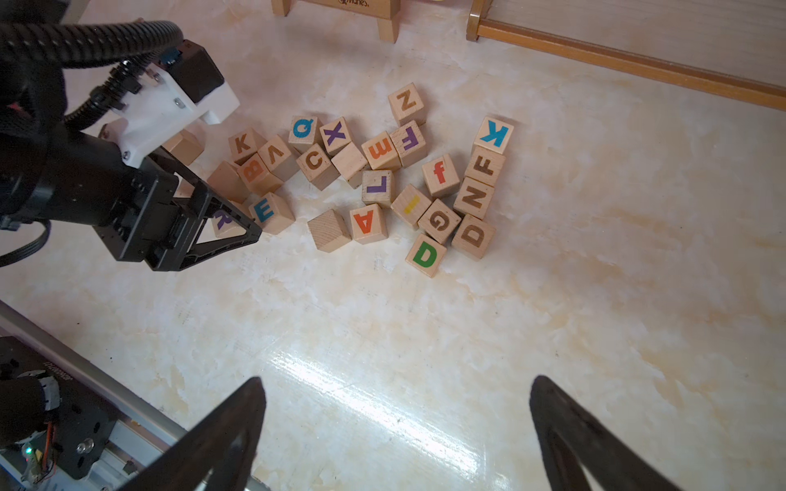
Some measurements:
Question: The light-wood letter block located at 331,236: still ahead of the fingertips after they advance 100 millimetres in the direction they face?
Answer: yes

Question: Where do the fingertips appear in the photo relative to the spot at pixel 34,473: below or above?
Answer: above

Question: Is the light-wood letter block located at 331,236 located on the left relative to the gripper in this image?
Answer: yes

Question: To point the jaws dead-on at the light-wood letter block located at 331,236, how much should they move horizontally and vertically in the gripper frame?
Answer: left 62 millimetres and down 30 millimetres

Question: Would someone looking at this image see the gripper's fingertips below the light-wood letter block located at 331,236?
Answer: yes

